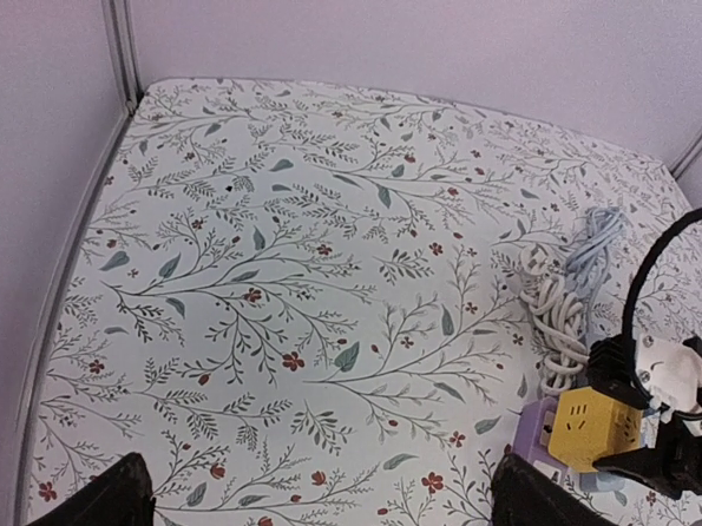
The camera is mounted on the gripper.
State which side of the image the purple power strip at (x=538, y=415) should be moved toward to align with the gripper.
left
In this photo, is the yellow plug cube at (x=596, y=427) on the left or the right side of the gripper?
right
